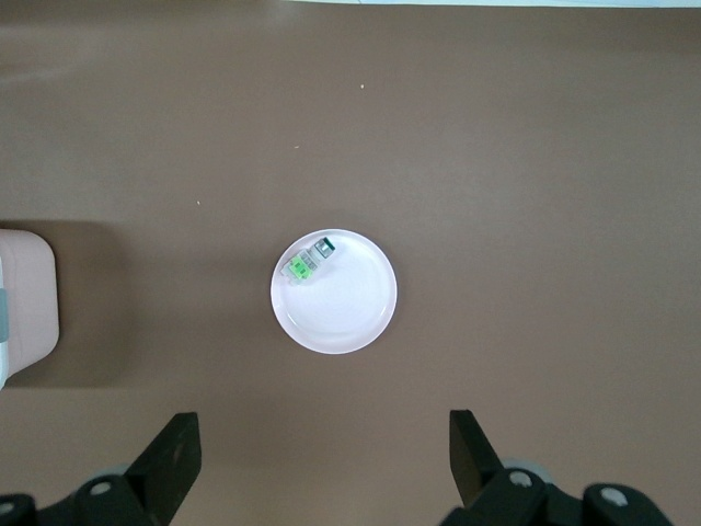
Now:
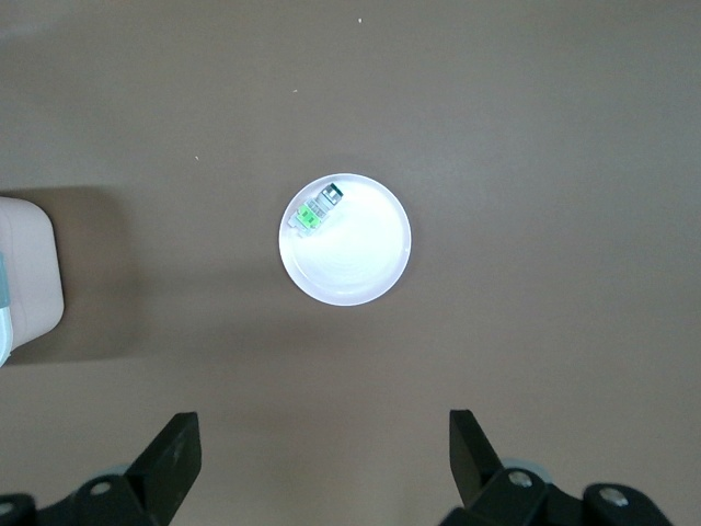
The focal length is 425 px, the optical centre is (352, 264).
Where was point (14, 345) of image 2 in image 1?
[10, 372]
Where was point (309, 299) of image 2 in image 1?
[298, 346]
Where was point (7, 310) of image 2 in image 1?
[6, 343]
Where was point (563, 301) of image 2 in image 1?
[538, 362]
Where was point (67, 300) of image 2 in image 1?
[63, 328]
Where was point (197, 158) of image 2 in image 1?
[199, 203]
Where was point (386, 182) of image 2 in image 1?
[376, 239]
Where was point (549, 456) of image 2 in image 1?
hidden
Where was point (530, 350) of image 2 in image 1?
[504, 406]
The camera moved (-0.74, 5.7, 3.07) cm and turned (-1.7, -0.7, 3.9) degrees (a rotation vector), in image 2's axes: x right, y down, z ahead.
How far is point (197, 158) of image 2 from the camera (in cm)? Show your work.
Same point in image 1: (199, 203)
Lens distortion: small
With the camera's turn undone = (199, 203) rotated by (1.7, 0.7, -3.9) degrees = (200, 201)
Parallax in y = 201 − 158 = 43 px
Pixels from centre = 201 − 264 = -63 px
Depth = (focal length × move down − pixels from centre × move ahead) ÷ parallax = (425 × 5.7 − (-63) × 3.07) ÷ 43 = (2422.5 − (-193.41)) ÷ 43 = 2615.91 ÷ 43 = 60.8 cm
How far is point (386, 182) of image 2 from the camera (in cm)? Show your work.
Same point in image 1: (376, 239)
Lens distortion: small
With the camera's turn undone = (376, 239) rotated by (1.7, 0.7, -3.9) degrees = (379, 225)
Parallax in y = 225 − 182 = 43 px
Pixels from centre = 225 − 264 = -39 px
Depth = (focal length × move down − pixels from centre × move ahead) ÷ parallax = (425 × 5.7 − (-39) × 3.07) ÷ 43 = (2422.5 − (-119.73)) ÷ 43 = 2542.23 ÷ 43 = 59.1 cm
